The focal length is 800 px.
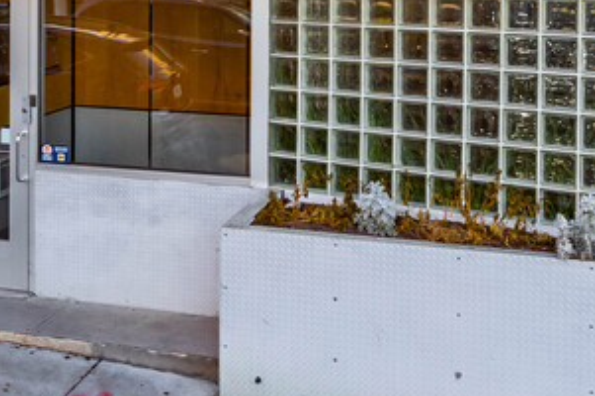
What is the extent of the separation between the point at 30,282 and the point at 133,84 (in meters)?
1.67

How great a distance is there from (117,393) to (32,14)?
2.80 metres

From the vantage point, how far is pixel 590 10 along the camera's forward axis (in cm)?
453

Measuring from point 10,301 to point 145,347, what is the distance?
1384mm

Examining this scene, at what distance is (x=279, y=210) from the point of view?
5.01 metres

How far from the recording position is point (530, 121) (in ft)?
15.6

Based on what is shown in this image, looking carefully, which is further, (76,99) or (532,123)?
(76,99)

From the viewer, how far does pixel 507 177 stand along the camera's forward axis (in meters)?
4.85

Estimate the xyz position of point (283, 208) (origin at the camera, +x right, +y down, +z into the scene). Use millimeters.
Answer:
(-78, 64, 5071)

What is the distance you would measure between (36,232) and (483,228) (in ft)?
11.0

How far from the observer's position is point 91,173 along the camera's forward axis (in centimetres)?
597

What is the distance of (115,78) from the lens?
5.98 m

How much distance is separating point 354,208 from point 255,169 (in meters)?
0.89

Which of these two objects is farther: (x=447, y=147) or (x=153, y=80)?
(x=153, y=80)

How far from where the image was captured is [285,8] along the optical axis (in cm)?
533

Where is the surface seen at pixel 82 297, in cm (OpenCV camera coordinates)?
(-155, 72, 610)

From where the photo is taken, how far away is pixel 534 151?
4.76 m

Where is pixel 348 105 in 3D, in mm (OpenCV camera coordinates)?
(343, -608, 5245)

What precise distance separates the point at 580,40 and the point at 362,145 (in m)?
1.52

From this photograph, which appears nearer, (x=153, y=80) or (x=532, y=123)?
(x=532, y=123)

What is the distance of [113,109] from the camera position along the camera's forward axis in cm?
600
